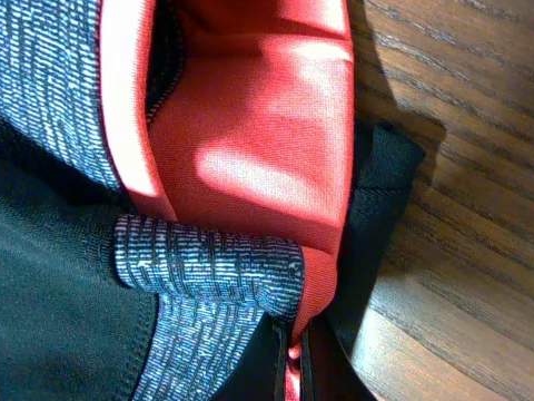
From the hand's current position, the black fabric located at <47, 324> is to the left.
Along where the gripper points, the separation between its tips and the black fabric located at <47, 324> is 0.024 m.
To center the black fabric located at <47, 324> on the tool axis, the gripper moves 0.088 m left and 0.022 m down.
